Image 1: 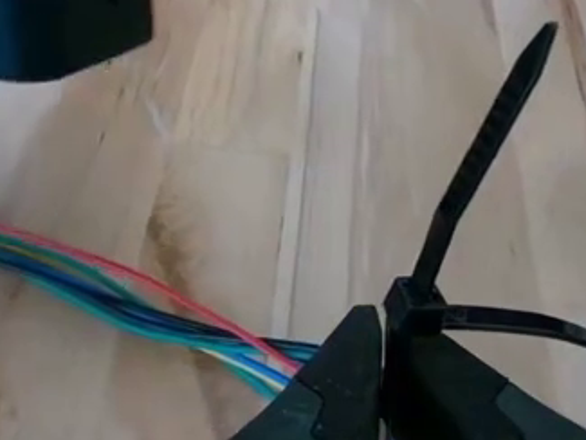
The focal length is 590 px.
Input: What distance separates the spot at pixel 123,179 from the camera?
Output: around 22.1 centimeters
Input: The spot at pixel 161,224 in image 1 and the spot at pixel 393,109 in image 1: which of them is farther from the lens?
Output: the spot at pixel 393,109 in image 1
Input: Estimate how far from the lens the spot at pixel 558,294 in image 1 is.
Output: around 20.3 centimeters
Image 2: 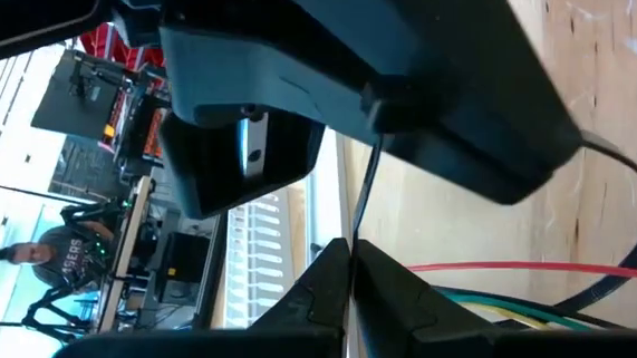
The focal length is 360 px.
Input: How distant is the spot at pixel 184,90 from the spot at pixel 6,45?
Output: around 3.6 centimeters
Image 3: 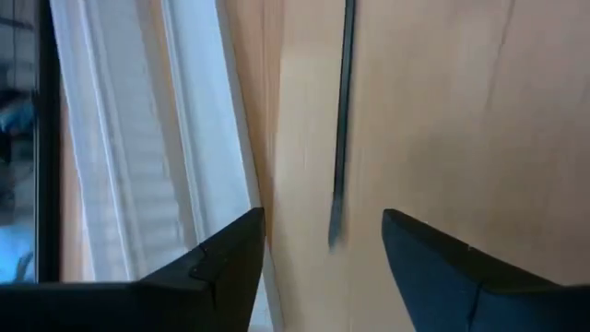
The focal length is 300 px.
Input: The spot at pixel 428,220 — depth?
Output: around 12.9 centimeters
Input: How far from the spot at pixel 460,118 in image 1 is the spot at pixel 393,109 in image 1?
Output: around 2.9 centimeters
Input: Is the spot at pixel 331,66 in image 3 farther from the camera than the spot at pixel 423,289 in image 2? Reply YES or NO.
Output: YES
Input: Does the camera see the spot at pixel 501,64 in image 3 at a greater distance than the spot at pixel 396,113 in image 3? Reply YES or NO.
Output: NO
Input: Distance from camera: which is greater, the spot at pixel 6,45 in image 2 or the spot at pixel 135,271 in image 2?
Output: the spot at pixel 135,271 in image 2
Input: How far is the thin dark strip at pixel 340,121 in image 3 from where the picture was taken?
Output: around 14.7 centimeters
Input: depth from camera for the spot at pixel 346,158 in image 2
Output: around 32.2 centimeters
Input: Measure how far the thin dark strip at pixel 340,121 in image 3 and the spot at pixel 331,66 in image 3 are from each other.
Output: around 2.8 centimeters
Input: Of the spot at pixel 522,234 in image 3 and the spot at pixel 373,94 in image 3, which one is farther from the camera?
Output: the spot at pixel 373,94 in image 3
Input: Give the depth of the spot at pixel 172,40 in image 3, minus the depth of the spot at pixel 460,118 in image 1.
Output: -3.6 centimeters
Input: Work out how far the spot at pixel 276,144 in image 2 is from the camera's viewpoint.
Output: around 14.7 centimeters
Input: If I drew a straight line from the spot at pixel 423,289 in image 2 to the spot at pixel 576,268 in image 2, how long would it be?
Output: around 11.5 centimeters
